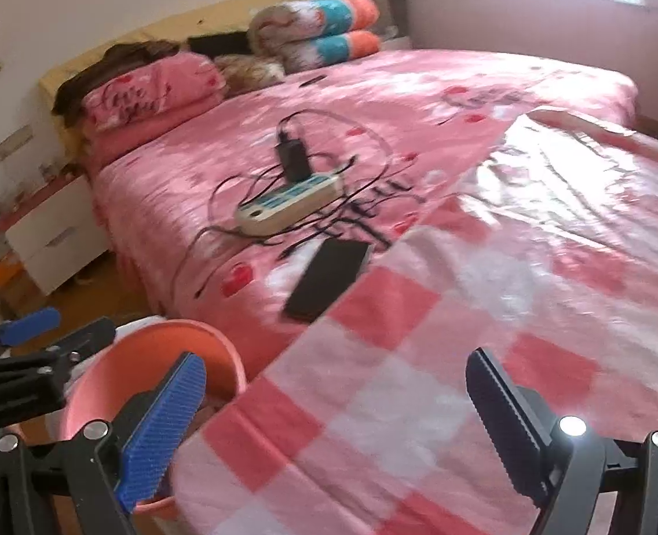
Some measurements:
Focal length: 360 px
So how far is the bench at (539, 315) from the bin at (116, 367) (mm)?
approximately 412 mm
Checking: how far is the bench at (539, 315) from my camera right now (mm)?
approximately 192 mm
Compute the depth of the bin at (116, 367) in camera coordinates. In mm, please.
approximately 345 mm
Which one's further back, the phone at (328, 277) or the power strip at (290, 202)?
the power strip
